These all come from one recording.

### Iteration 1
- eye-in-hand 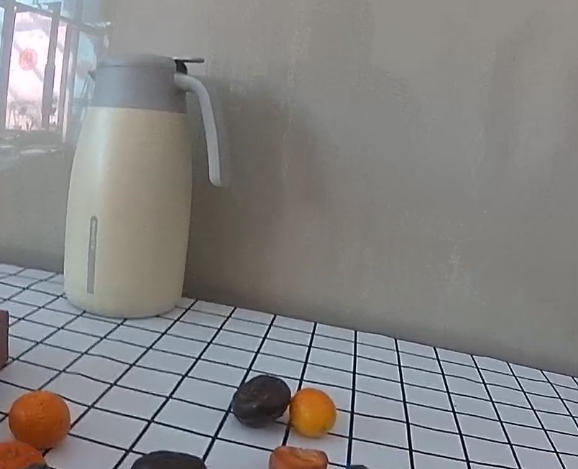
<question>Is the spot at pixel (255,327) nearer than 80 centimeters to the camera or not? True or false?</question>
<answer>true</answer>
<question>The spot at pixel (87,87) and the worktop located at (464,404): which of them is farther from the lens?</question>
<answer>the spot at pixel (87,87)</answer>
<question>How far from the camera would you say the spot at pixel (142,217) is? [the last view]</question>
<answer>52.0 centimeters</answer>

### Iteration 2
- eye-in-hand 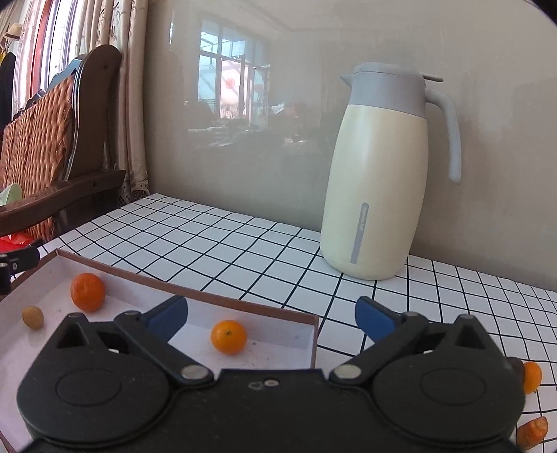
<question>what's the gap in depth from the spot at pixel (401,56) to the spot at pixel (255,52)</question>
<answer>10.0 centimeters</answer>
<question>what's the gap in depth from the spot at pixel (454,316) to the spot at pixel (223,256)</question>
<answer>11.1 centimeters</answer>
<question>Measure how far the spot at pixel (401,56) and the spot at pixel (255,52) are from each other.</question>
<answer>26.6 centimeters</answer>
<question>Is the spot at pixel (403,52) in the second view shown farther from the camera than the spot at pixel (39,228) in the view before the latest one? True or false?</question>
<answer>false</answer>
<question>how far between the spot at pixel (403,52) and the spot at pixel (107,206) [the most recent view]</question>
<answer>72.1 centimeters</answer>
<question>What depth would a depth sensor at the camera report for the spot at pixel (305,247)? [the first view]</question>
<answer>64.0 centimeters</answer>
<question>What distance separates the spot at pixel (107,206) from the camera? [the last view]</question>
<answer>56.7 centimeters</answer>
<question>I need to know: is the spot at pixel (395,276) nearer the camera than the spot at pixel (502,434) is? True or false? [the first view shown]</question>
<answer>false</answer>
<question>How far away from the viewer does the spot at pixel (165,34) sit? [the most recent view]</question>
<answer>45.3 centimeters</answer>
